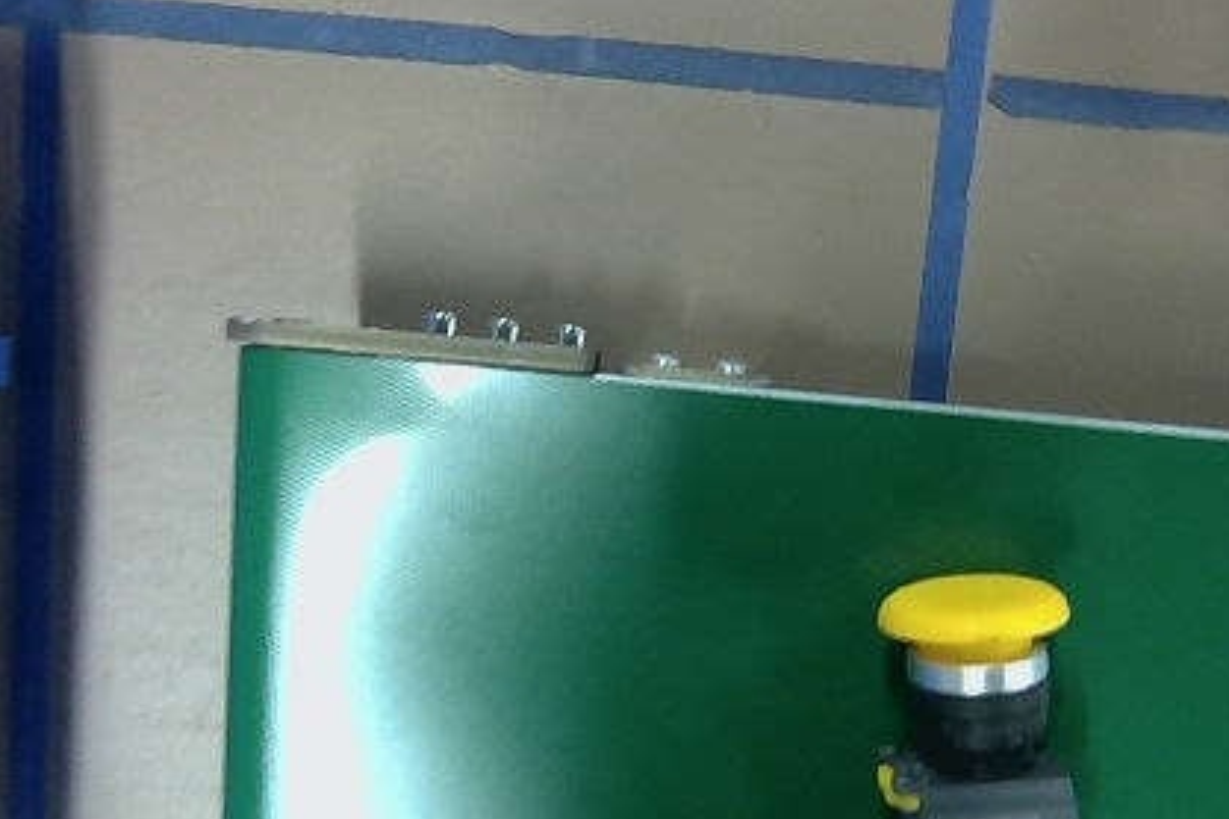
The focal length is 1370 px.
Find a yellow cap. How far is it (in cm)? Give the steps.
Position in the image: (985, 617)
Opposite edges: (879, 620), (1068, 620)
Span in pixels = 1068 - 879 = 189 px
Physical span: about 4.1 cm
Depth = focal length * physical span / span in pixels = 1370 * 4.1 / 189 = 29.7 cm
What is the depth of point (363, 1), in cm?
35.4
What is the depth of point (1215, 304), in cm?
36.4
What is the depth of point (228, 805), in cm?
31.5
